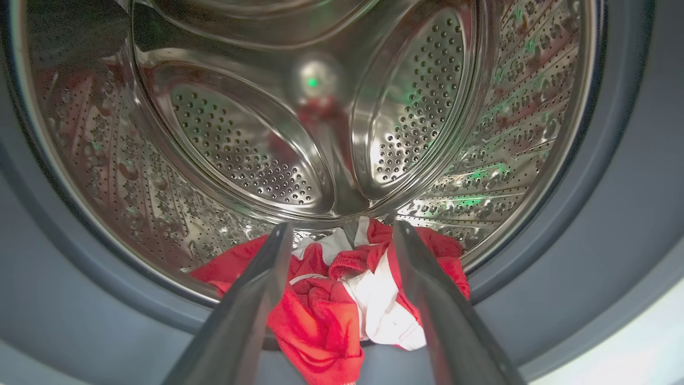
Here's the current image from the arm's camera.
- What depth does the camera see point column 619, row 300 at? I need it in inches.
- Looks like 4.5 in.
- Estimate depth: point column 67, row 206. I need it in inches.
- The camera is 6.3 in from point column 67, row 206.
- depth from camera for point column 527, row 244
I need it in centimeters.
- Depth: 16.1 cm.
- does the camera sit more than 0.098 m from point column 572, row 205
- Yep.
